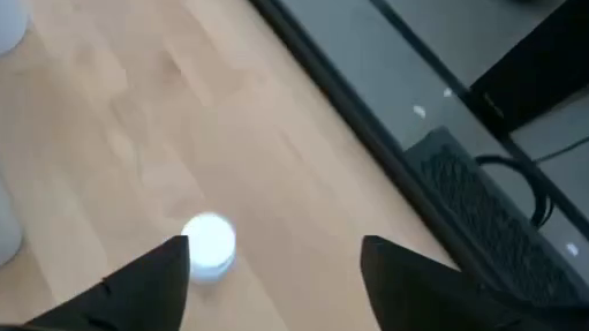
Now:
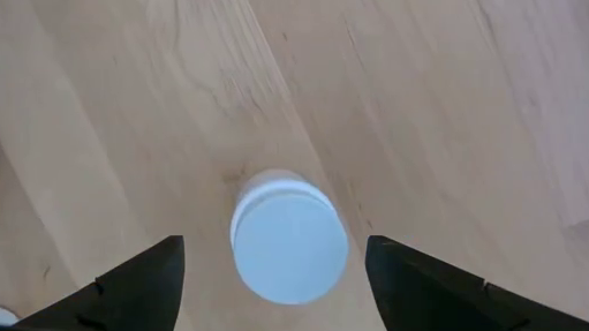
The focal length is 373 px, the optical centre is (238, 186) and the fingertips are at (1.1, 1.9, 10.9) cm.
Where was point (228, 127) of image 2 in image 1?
[172, 215]
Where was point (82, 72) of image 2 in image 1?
[84, 192]
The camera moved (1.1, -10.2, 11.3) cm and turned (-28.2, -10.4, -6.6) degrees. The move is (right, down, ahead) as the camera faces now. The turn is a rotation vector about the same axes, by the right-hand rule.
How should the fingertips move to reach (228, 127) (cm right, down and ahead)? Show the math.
In image 1: (172, 215)
Lens distortion: small
Without the rotation = (172, 215) rotated by (28.2, 10.4, 6.6) degrees = (247, 18)
Disparity in y = 18 - 127 = -109 px
Pixels from centre = 18 - 186 = -168 px
Depth = (focal length · move down - pixels from centre · move ahead) / disparity = (373 · (-10.2) - (-168) · 11.3) / (-109) = (-3804.6 - (-1898.4)) / (-109) = -1906.2 / (-109) = 17.5 cm
Right of the camera = (x - centre x) · depth / focal length = (228 - 238) · 17.5 / 373 = -0.5 cm
Down from the camera = (y - centre y) · depth / focal length = (127 - 186) · 17.5 / 373 = -2.8 cm
Offset = (right, down, depth) - fingertips = (-0.5, -2.8, 17.5) - (1.1, 1.9, 10.9) = (-1.6, -4.7, 6.6) cm
Would closing now pinch that exact spot? no
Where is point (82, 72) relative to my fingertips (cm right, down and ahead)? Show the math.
In image 1: (84, 192)
Lens distortion: small
Without the rotation = (84, 192) rotated by (28.2, 10.4, 6.6) degrees = (156, -17)
Disparity in y = -17 - 72 = -89 px
Pixels from centre = -17 - 186 = -203 px
Depth = (focal length · move down - pixels from centre · move ahead) / disparity = (373 · (-10.2) - (-203) · 11.3) / (-89) = (-3804.6 - (-2293.9)) / (-89) = -1510.7 / (-89) = 17.0 cm
Right of the camera = (x - centre x) · depth / focal length = (82 - 238) · 17.0 / 373 = -7.1 cm
Down from the camera = (y - centre y) · depth / focal length = (72 - 186) · 17.0 / 373 = -5.2 cm
Offset = (right, down, depth) - fingertips = (-7.1, -5.2, 17.0) - (1.1, 1.9, 10.9) = (-8.2, -7.1, 6.1) cm
Would closing now pinch that exact spot? no
